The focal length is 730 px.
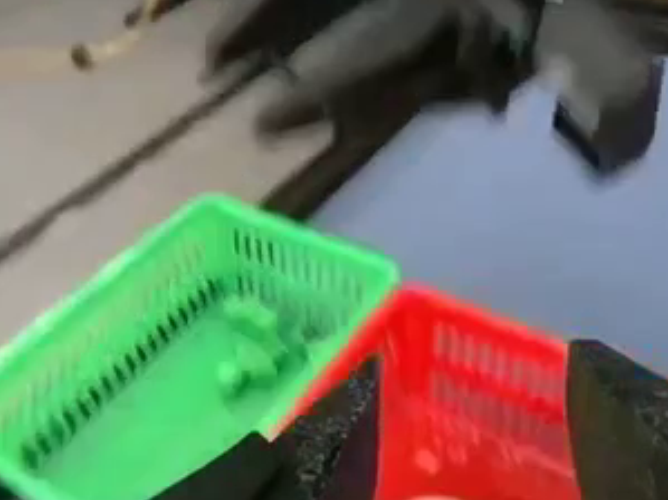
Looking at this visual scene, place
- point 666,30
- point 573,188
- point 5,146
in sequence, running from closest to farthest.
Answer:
point 573,188 → point 666,30 → point 5,146

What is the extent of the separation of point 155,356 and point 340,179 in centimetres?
16.0

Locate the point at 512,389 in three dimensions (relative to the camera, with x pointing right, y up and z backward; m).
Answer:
(0.072, -0.056, -0.285)

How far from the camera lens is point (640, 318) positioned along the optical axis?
13.51 inches

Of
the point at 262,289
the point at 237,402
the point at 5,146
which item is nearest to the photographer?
the point at 237,402

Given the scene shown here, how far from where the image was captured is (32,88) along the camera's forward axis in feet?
7.733

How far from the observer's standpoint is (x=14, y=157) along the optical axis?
6.779ft

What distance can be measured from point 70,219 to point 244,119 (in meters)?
0.571

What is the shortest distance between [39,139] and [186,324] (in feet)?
6.393

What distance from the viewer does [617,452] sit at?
3.21 inches

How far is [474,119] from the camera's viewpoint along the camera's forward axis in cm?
48.8

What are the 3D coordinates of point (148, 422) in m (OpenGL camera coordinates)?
(-0.080, -0.076, -0.322)

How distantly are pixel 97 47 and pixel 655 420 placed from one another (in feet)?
8.847

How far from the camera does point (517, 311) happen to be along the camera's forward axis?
0.355m

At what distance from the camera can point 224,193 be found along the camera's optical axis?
1.856 m

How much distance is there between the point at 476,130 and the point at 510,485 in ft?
0.865

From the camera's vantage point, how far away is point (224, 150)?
1.998 meters

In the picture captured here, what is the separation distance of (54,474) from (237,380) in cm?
8.3

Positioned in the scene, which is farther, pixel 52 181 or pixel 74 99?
pixel 74 99

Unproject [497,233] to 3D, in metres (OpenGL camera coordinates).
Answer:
(0.092, 0.009, -0.401)

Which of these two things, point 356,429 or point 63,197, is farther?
point 63,197

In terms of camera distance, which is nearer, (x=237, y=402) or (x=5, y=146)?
(x=237, y=402)

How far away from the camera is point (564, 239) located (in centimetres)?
39.2
